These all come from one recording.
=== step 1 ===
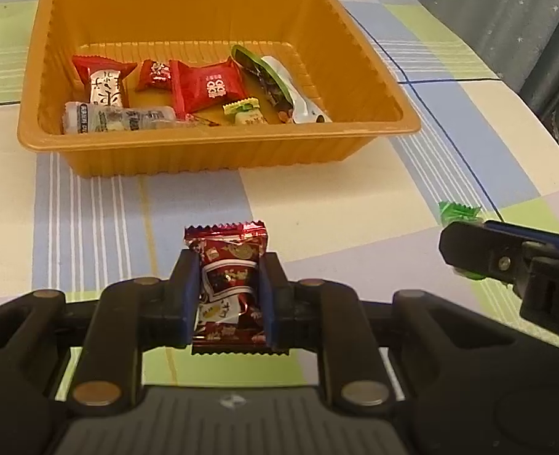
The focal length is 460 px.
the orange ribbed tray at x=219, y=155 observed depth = 0.308 m
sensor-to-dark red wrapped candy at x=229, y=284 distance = 0.147 m
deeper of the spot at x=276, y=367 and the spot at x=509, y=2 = the spot at x=509, y=2
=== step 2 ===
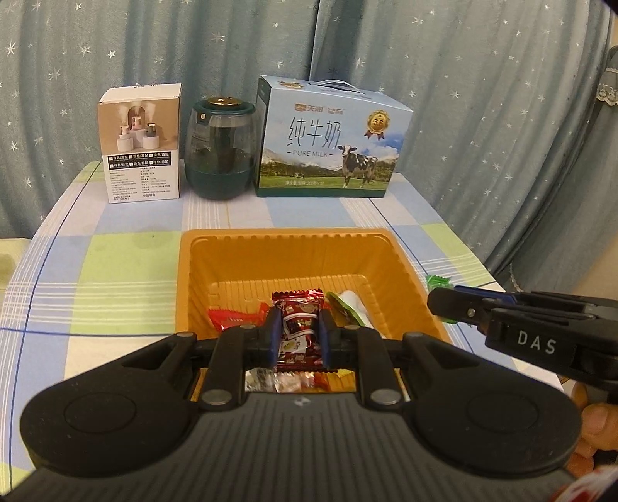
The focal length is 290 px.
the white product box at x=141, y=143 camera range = 0.382 m
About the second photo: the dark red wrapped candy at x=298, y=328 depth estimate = 0.144 m
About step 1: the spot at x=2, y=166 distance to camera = 0.282 m
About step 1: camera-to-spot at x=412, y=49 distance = 0.509 m
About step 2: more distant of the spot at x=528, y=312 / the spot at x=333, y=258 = the spot at x=333, y=258
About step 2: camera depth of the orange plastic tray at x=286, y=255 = 0.356 m
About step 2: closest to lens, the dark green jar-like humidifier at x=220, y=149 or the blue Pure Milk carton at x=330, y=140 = the dark green jar-like humidifier
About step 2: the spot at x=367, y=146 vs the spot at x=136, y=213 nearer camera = the spot at x=136, y=213
